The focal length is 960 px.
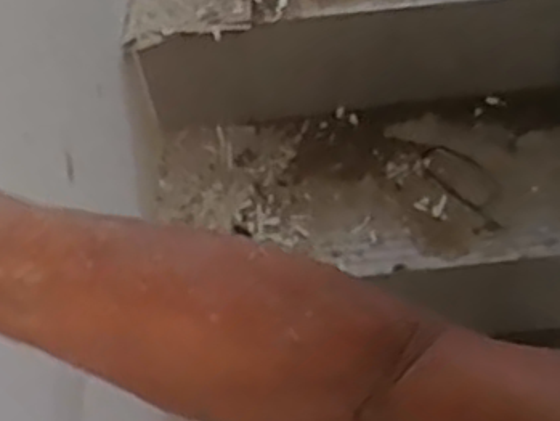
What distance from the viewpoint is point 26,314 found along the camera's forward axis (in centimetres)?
30.4

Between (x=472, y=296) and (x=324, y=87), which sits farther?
(x=324, y=87)

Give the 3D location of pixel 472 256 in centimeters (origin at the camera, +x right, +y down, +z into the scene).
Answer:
(22.3, 5.3, 110.3)

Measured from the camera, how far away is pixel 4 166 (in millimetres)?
780

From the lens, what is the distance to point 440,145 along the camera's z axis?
4.001 ft

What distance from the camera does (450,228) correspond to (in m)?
1.14

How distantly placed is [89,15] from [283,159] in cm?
33.2

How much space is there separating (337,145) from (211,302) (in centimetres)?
91.2

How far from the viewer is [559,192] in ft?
3.83

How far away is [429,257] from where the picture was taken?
1116 millimetres

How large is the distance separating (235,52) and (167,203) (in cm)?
21.4

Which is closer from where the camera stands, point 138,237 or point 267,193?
point 138,237

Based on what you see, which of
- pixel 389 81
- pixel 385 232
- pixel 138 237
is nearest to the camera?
pixel 138 237

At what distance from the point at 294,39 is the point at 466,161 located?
0.874 ft

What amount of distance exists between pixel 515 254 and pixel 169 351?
83.8 centimetres

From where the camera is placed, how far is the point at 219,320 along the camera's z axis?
339 millimetres

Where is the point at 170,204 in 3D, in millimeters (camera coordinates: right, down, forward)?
(-135, -7, 1213)

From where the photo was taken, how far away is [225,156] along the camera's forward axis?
4.108 feet

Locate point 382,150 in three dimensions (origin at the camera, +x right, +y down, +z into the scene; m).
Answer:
(0.131, -0.077, 1.224)

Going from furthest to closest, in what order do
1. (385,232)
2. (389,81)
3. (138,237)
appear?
1. (389,81)
2. (385,232)
3. (138,237)

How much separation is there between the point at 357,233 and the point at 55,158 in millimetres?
429

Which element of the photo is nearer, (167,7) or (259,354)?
(259,354)

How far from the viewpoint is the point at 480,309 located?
1.19 m
